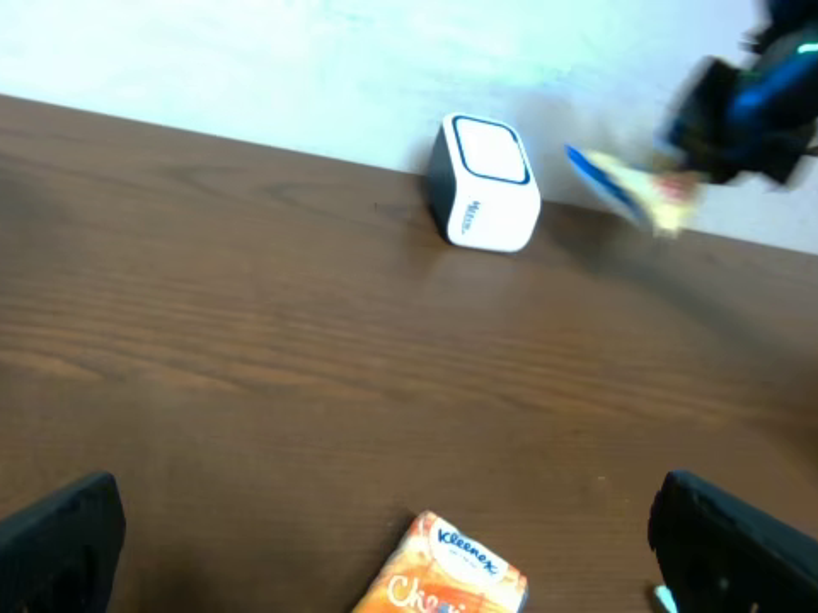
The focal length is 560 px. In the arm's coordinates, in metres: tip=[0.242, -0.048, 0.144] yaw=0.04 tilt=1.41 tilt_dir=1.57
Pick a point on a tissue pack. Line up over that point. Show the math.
Tissue pack: pixel (457, 571)
Where the gripper would land: below the image
Error right in the image ~ 0.071 m
Error up in the image ~ 0.065 m
Image right, in the arm's axes = (cos(yaw), sin(yaw)) = (cos(0.04), sin(0.04)) = (0.999, 0.040)
Image up, in the arm's axes = (-sin(yaw), cos(yaw)) = (-0.040, 0.999)
Move = error right * image right + error up * image up = 0.071 * (0.999, 0.040) + 0.065 * (-0.040, 0.999) = (0.068, 0.068) m
New position = tip + move = (0.242, -0.048) + (0.068, 0.068) = (0.310, 0.020) m
Length of the move = sqrt(0.068**2 + 0.068**2) = 0.096 m
Lined up to begin with (within 0.02 m)? 0.096 >= 0.02, so no
